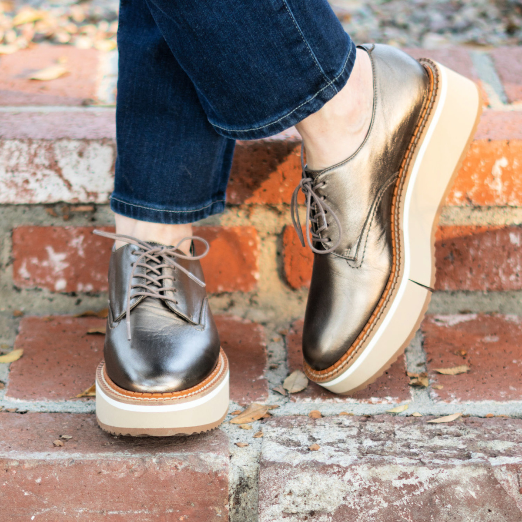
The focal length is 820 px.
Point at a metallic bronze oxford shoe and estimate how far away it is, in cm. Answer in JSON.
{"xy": [383, 219], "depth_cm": 61.6}
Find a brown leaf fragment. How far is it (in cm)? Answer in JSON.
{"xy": [251, 414], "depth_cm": 59.3}
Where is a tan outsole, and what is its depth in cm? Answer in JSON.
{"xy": [424, 269], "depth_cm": 62.1}
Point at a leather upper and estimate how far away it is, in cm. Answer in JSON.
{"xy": [363, 212], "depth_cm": 60.7}
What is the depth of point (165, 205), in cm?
61.1
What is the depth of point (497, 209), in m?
0.67
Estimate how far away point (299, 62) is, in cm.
51.7
